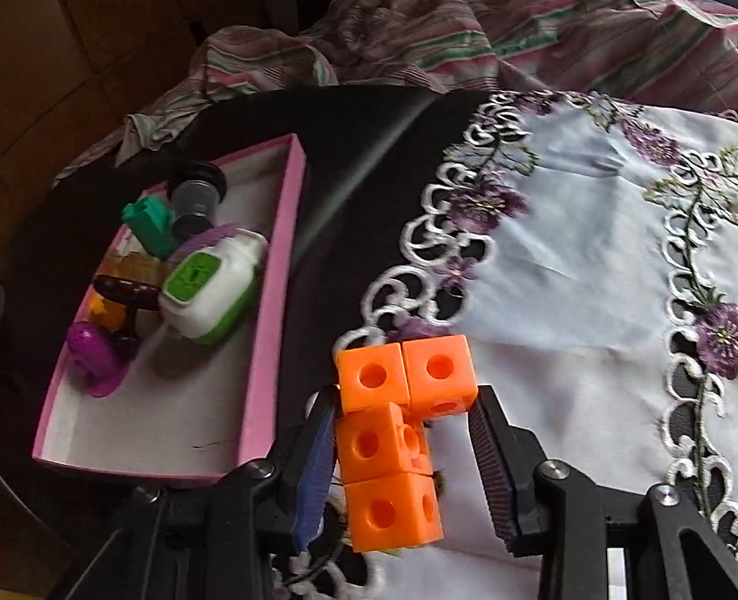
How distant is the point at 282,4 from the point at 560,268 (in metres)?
1.551

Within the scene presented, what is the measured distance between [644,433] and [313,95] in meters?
0.541

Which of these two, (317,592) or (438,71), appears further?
(438,71)

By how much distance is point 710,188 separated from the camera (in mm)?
228

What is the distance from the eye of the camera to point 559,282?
21.2cm

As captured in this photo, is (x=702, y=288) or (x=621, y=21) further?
(x=621, y=21)

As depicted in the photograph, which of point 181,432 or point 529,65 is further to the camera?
point 529,65

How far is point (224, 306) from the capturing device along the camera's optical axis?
0.702ft

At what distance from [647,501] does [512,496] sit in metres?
0.031

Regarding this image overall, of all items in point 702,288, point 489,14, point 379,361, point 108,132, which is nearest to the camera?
point 379,361

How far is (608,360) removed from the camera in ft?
0.574

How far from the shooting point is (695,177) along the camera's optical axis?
239mm

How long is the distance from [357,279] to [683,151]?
1.097 ft

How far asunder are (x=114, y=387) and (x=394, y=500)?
24.1 centimetres

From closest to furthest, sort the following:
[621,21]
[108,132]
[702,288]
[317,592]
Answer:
[317,592] < [702,288] < [621,21] < [108,132]

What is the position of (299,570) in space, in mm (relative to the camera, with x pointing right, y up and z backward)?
(-34, -122, -144)

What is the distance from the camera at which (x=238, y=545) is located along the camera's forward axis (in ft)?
0.189

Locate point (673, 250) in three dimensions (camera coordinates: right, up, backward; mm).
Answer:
(209, 33, -206)

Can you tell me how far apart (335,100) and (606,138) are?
1.103 ft

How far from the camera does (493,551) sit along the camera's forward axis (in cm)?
13.2

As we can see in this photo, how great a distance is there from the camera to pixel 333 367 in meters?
0.209

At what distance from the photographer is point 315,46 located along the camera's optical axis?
0.728 metres

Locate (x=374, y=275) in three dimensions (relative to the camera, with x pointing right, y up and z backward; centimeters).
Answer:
(0.3, 1.5, -24.5)
